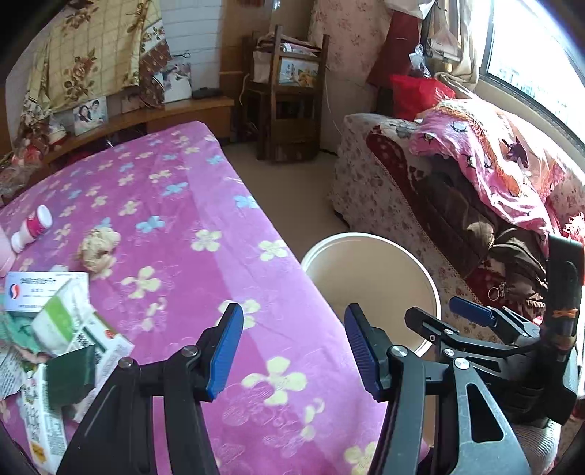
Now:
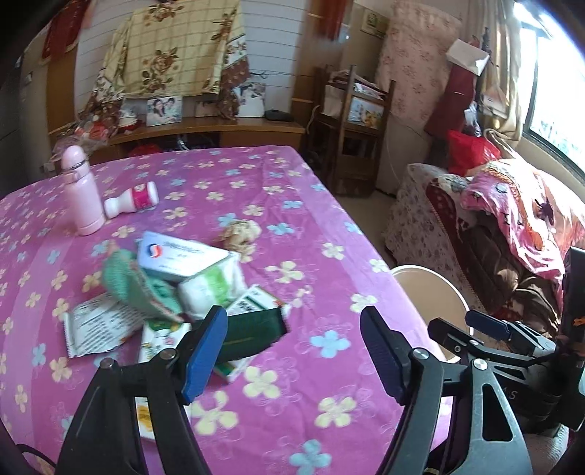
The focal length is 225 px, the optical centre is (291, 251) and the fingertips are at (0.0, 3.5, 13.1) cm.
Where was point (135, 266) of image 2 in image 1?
[4, 311]
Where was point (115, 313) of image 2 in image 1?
[11, 356]
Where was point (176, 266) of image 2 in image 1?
[31, 303]
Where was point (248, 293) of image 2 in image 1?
[86, 323]
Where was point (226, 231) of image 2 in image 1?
[79, 247]
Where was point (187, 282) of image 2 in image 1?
[35, 319]
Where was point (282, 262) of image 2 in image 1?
[140, 270]
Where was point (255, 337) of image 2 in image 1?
[71, 383]
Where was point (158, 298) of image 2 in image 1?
[17, 341]
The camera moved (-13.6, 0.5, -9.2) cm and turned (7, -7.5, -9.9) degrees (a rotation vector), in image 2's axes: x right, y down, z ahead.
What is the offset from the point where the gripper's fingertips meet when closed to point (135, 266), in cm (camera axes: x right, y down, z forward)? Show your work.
Match in image 1: (4, 311)
Lens distortion: too large to triangulate
Depth by eye ≈ 18.9 cm
Right of the camera ≈ -15.9 cm
Down from the camera ≈ 1.6 cm
From the fingertips = (right, down, depth) − fingertips = (-15.9, 1.6, 18.9) − (0.0, 3.5, 13.1) = (-15.9, -1.9, 5.8) cm
Would the fingertips close on that exact spot? no
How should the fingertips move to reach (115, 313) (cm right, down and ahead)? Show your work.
Match in image 1: (11, 356)
Lens distortion: too large to triangulate
Depth by eye ≈ 18.5 cm
Right of the camera ≈ -19.5 cm
Down from the camera ≈ 6.9 cm
From the fingertips = (right, down, depth) − fingertips = (-19.5, 6.9, 18.5) − (0.0, 3.5, 13.1) = (-19.5, 3.4, 5.4) cm
Would the fingertips close on that exact spot? no
